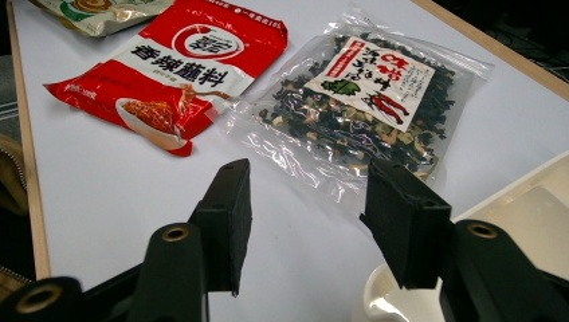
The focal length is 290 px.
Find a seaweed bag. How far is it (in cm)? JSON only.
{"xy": [364, 99], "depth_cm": 26.3}
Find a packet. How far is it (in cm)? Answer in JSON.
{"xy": [95, 16], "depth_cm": 32.6}
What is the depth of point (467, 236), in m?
0.065
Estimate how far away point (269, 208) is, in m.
0.224
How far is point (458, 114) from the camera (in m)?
0.274
